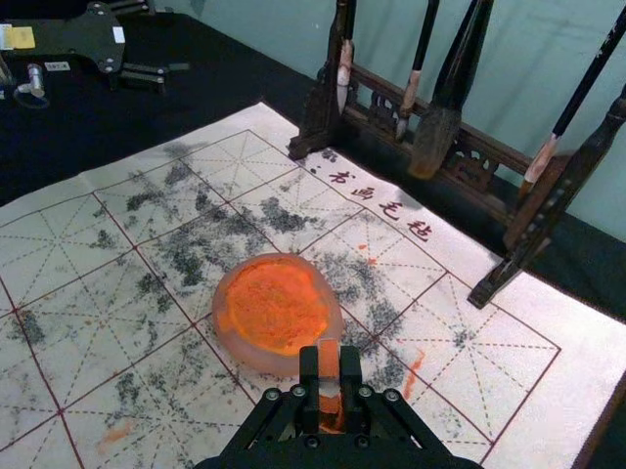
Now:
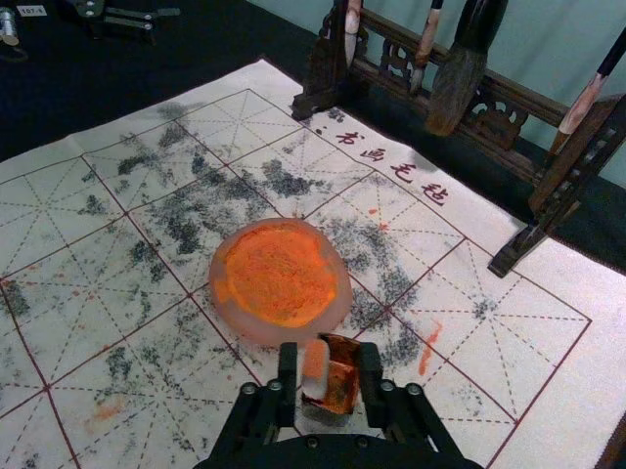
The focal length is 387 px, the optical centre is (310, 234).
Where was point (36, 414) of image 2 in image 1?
[51, 437]
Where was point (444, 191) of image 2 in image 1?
[428, 228]
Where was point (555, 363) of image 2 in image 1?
[527, 389]
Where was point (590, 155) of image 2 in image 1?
[551, 202]
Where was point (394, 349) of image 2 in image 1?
[381, 375]
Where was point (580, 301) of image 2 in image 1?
[550, 331]
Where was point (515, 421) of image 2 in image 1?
[491, 442]
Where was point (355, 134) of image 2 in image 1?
[347, 173]
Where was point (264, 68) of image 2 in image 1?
[263, 111]
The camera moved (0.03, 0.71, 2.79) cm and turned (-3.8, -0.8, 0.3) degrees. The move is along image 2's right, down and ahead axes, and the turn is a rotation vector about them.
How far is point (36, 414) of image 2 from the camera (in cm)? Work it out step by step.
In image 1: (51, 437)
Lens distortion: small
Corrected for the turn = (51, 437) rotated by (3.8, 0.8, -0.3) degrees = (68, 405)
Disparity in x = 68 − 36 = 32 px
Pixels from centre = 68 − 310 = -242 px
Depth = (focal length × move right − pixels from centre × move ahead) / disparity = (387 × 0.03 − (-242) × 2.79) / 32 = (11.61 − (-675.18)) / 32 = 686.79 / 32 = 21.5 cm
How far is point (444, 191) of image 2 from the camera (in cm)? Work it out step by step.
In image 1: (428, 228)
Lens distortion: small
Corrected for the turn = (428, 228) rotated by (3.8, 0.8, -0.3) degrees = (434, 202)
Disparity in y = 202 − 191 = 11 px
Pixels from centre = 202 − 234 = -32 px
Depth = (focal length × move down − pixels from centre × move ahead) / disparity = (387 × 0.71 − (-32) × 2.79) / 11 = (274.77 − (-89.28)) / 11 = 364.05 / 11 = 33.1 cm
